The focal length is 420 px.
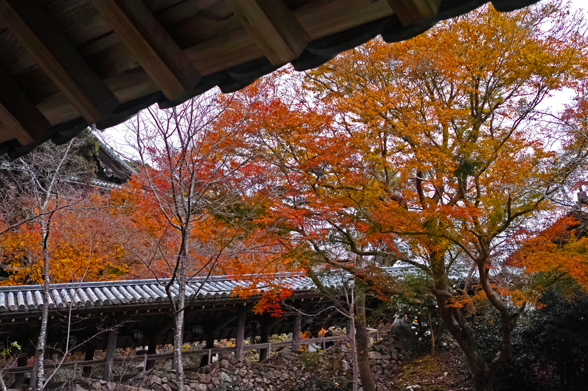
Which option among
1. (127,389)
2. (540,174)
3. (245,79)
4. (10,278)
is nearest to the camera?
(245,79)

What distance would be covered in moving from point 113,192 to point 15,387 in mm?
6664

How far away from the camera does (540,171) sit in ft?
26.4

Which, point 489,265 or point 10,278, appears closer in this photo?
point 489,265

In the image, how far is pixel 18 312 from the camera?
333 inches

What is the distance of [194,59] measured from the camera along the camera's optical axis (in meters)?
1.30

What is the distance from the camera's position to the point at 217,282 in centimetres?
1239

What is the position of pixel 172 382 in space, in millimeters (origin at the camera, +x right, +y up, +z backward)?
(-3042, -4692, -10490)

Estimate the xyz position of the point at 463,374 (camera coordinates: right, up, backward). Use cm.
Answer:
(522, -551, -1321)

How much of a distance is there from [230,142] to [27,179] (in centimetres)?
681

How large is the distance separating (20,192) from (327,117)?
26.0ft

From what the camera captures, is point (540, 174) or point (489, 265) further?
point (489, 265)

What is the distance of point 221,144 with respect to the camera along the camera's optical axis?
779 cm

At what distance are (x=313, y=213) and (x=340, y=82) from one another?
2908 millimetres

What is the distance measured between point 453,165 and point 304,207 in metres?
3.11

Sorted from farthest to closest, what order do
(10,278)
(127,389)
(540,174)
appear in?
(10,278) → (127,389) → (540,174)

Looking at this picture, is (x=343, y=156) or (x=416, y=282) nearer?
(x=343, y=156)

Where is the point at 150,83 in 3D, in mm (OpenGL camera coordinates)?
(-471, 367, -1375)

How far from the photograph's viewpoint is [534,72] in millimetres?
8253

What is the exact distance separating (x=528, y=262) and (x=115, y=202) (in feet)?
33.8

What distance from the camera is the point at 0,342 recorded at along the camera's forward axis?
8985 mm

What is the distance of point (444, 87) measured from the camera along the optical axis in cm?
924

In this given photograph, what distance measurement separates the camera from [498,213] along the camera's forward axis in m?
8.19
